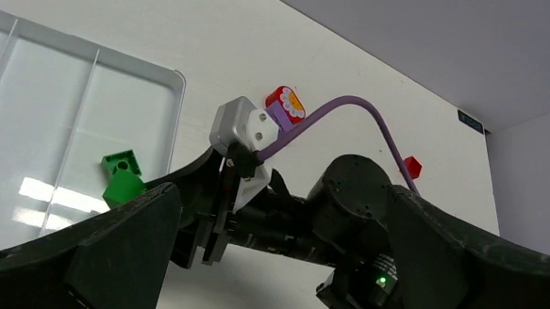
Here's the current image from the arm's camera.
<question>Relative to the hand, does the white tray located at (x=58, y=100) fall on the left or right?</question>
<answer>left</answer>
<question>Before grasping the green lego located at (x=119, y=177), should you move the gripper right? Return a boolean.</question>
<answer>False</answer>
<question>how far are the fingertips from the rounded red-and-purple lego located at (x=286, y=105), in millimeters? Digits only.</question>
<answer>422</answer>
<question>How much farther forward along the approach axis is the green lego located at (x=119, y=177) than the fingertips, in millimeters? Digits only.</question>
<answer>109</answer>
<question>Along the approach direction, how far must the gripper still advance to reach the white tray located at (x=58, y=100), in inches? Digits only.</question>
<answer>8.7</answer>
